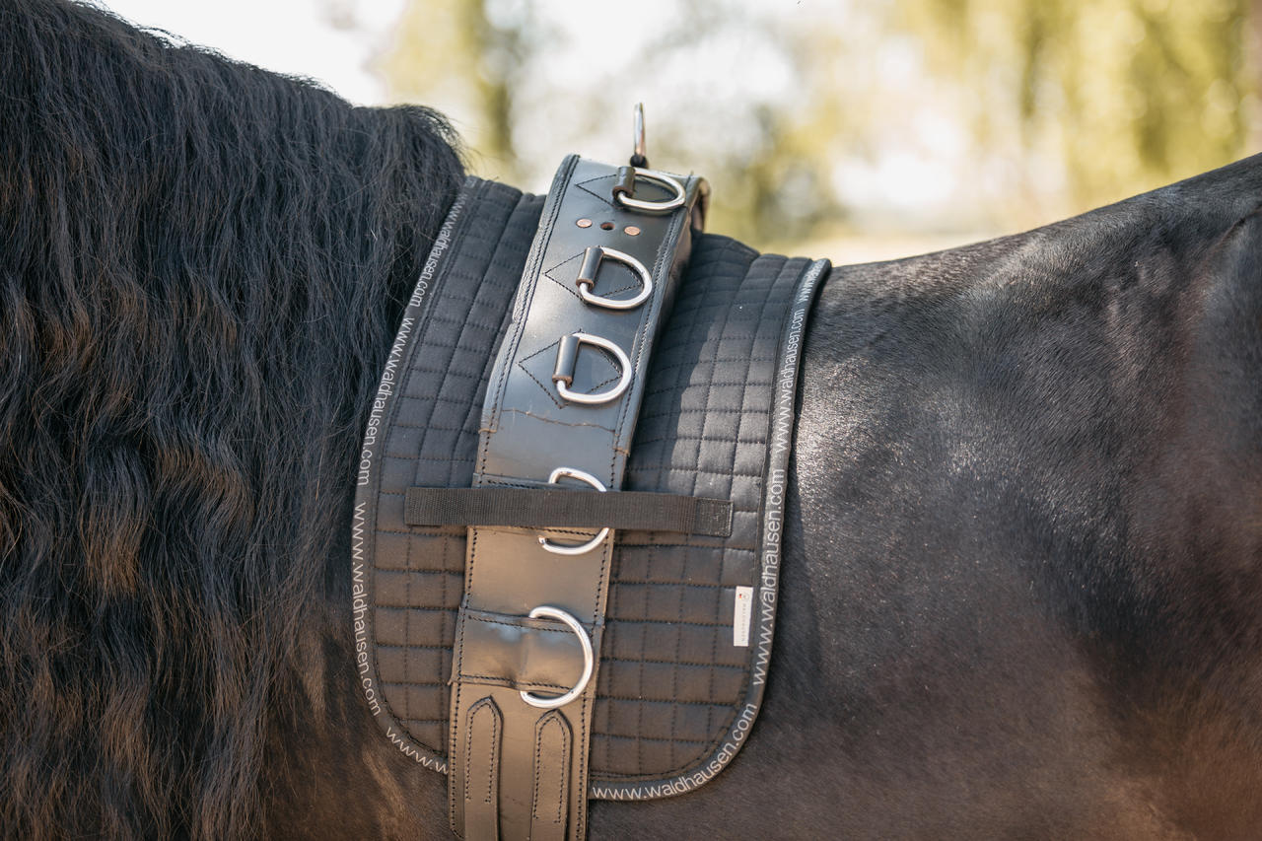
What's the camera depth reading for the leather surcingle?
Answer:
~919 mm
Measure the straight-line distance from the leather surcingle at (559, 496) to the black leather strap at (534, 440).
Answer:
~49 mm
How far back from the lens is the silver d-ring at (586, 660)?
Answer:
~909 mm
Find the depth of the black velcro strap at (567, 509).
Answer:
~918 mm
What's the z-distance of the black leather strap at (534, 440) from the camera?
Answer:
~940 mm
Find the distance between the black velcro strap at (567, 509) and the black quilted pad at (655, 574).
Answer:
~78 mm
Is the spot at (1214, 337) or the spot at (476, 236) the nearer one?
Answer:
the spot at (1214, 337)
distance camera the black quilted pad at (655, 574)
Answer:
~923 mm
